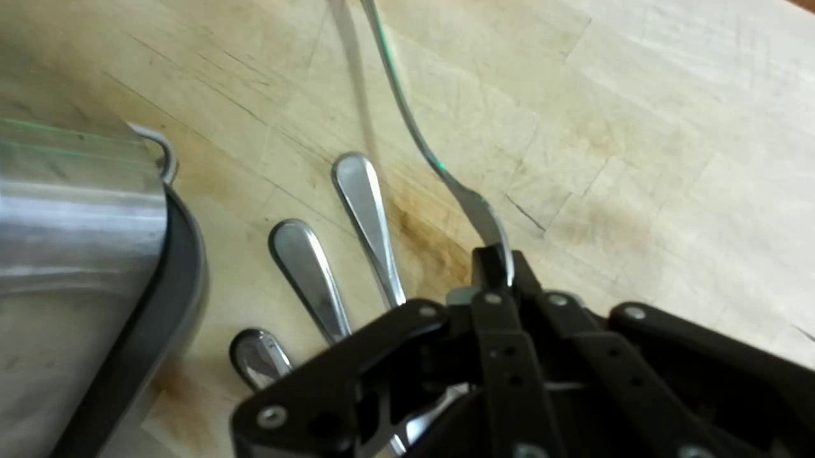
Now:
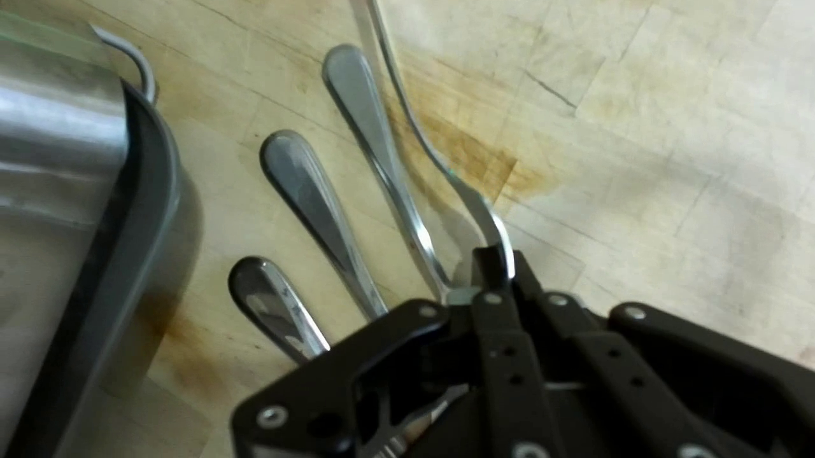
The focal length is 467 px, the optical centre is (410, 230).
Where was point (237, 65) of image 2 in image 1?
[255, 155]
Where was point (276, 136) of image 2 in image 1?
[285, 223]
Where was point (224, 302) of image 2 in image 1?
[223, 365]
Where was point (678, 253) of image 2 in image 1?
hidden
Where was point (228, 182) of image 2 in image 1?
[236, 258]
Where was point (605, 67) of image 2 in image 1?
[570, 201]
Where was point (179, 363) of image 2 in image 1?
[174, 418]
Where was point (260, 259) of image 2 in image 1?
[260, 331]
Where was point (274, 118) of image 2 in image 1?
[284, 206]
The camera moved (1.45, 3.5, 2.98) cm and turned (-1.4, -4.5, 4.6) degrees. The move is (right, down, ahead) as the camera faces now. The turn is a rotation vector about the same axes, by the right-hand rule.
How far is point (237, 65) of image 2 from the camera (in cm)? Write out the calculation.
Same point in image 1: (255, 155)
Lens distortion: small
With the camera's turn undone = (255, 155) rotated by (1.4, 4.5, -4.6) degrees = (288, 156)
Shift in y = 156 - 65 = 91 px
Pixels from centre = 156 - 230 = -74 px
Depth = (focal length * move down - pixels from centre * move ahead) / shift = (467 * 3.5 - (-74) * 2.98) / 91 = (1634.5 - (-220.52)) / 91 = 1855.02 / 91 = 20.4 cm
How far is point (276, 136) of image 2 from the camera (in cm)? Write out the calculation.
Same point in image 1: (285, 223)
Lens distortion: small
With the camera's turn undone = (285, 223) rotated by (1.4, 4.5, -4.6) degrees = (323, 220)
Shift in y = 220 - 136 = 84 px
Pixels from centre = 220 - 230 = -10 px
Depth = (focal length * move down - pixels from centre * move ahead) / shift = (467 * 3.5 - (-10) * 2.98) / 84 = (1634.5 - (-29.8)) / 84 = 1664.3 / 84 = 19.8 cm
